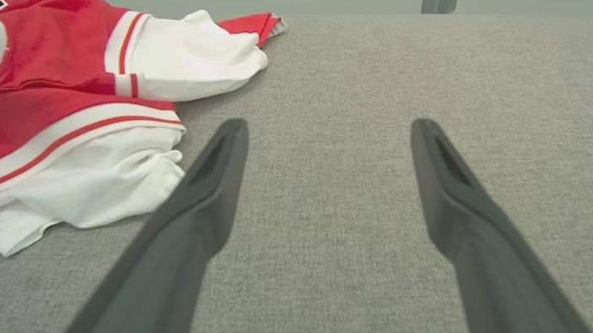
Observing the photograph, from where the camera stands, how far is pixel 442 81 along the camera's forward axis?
30.7cm

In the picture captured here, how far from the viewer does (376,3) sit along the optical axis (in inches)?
28.20

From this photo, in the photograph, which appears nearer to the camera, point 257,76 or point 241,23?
point 257,76

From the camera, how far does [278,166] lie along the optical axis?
249 mm

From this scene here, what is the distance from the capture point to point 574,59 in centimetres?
33.0

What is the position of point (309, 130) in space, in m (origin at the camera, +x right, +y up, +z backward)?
(0.008, 0.024, -0.271)

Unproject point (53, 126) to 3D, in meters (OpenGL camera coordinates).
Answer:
(-0.129, 0.022, -0.220)

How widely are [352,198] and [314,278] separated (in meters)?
0.050

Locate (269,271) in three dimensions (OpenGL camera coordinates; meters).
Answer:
(-0.013, -0.049, -0.204)

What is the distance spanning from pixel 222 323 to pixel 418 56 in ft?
0.850

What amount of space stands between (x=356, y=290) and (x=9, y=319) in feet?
0.517

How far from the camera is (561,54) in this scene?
1.100ft

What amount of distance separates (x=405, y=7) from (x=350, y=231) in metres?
0.625

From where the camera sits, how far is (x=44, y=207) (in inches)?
8.71

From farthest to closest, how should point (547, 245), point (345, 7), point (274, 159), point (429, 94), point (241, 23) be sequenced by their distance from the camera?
point (345, 7), point (241, 23), point (429, 94), point (274, 159), point (547, 245)

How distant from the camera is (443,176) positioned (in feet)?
0.277

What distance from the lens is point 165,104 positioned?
26.4 centimetres

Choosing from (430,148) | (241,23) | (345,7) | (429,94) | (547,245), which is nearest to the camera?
(430,148)

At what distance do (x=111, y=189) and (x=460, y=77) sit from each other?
0.841 ft

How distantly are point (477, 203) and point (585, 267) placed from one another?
0.163 meters

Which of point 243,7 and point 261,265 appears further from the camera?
point 243,7

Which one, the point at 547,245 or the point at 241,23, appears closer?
the point at 547,245

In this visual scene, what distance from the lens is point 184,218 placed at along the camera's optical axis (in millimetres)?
78
